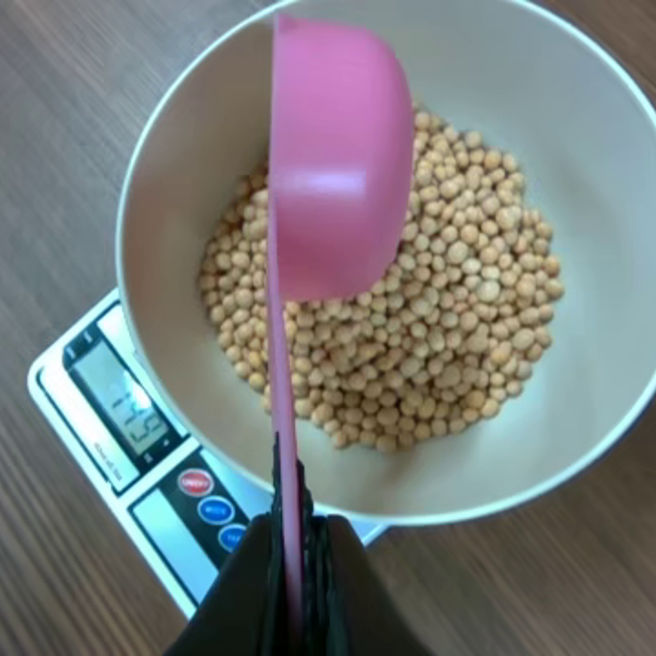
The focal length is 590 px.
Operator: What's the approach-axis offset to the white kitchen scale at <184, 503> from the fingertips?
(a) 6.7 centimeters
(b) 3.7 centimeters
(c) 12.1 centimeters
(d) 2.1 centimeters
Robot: c
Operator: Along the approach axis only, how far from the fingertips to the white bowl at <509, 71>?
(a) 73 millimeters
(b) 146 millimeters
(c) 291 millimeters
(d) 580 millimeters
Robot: b
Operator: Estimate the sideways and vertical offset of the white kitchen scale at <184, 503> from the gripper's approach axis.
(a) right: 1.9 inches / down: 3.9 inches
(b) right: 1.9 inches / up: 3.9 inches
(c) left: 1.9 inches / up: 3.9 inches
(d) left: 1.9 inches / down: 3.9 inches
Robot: d
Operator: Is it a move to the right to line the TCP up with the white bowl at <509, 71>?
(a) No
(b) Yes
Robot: b
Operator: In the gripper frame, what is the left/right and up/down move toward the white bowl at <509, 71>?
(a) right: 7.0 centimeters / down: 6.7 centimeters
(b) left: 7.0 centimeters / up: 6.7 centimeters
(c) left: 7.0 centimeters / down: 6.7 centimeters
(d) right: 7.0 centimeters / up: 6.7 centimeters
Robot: d
